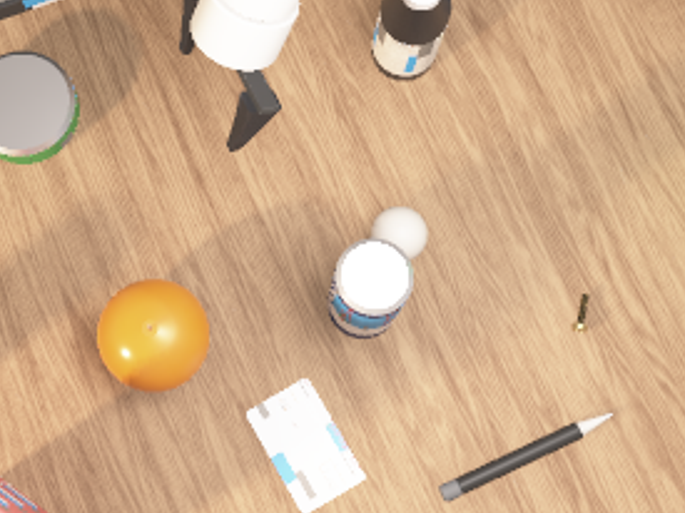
The direct distance between the ball at 402,230 and the can at 23,108 works out to 12 inches.
The z-distance from the camera to the can at 23,108 is 44 inches.
Measured from the camera, point 180,295 is 42 inches away.
Looking through the camera, the ball at 402,230 is about 44 inches away.
